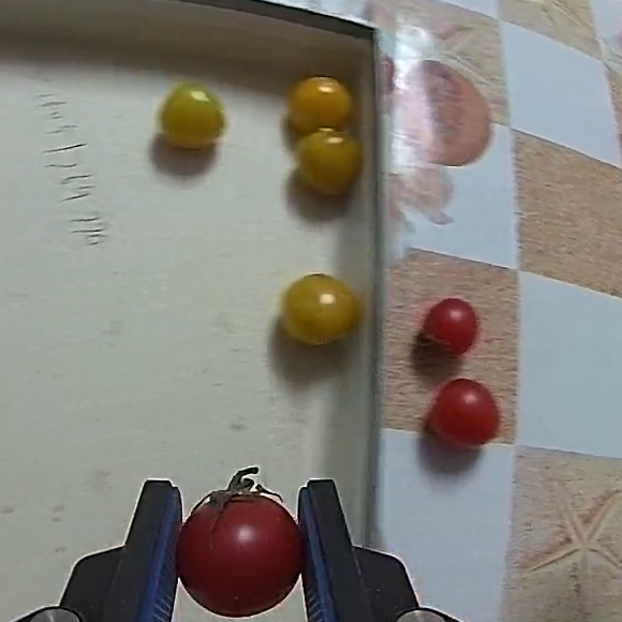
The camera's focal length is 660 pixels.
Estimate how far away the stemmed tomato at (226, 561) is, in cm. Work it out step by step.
True size ≈ 2.3 cm
Edge pixels: (187, 592), (291, 512)
Size in pixels = √((291 − 187)² + (592 − 512)²) = 131 px
Depth = focal length × true size / size in pixels = 660 × 2.3 / 131 = 11.6 cm
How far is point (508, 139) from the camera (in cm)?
25.0
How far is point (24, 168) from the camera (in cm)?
20.8
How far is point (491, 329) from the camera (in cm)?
22.4
